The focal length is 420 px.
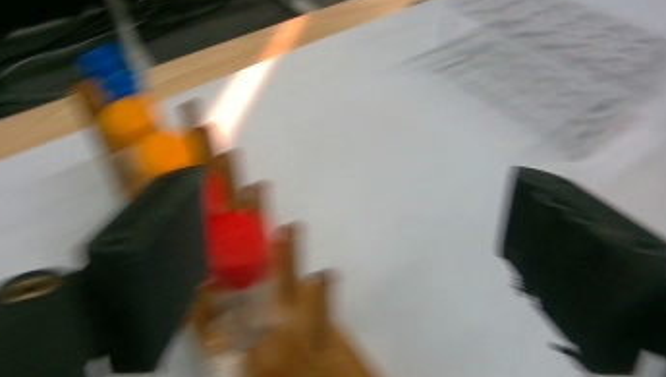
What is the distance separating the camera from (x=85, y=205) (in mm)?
295

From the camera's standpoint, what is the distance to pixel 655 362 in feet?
0.735

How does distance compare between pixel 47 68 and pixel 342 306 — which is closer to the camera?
pixel 342 306

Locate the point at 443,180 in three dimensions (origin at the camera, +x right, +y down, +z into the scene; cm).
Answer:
(8.0, -0.6, 31.1)

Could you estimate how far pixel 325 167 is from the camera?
321mm

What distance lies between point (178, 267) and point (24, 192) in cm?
30.6

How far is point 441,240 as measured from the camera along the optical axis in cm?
27.5

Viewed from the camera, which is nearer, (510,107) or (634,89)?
(634,89)

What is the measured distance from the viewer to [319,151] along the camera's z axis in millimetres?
333

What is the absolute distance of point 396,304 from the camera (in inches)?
9.66

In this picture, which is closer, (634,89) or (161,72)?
(634,89)

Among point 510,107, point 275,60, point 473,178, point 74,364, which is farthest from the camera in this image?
point 275,60

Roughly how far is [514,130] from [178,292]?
33.1 centimetres

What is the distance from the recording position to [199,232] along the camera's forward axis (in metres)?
0.087

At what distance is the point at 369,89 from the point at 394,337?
23.4cm

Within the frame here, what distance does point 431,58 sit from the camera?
0.424m

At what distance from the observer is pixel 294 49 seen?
0.439m

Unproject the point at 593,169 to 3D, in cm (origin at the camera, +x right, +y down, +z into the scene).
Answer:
(19.4, -1.5, 31.9)

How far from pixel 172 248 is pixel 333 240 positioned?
8.05 inches

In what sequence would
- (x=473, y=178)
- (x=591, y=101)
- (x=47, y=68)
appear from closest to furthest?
1. (x=473, y=178)
2. (x=591, y=101)
3. (x=47, y=68)

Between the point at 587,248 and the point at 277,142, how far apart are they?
0.289 metres

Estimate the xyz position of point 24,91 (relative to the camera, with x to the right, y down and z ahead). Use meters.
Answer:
(-1.130, -0.353, 1.469)

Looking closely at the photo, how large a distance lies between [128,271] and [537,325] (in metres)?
0.235
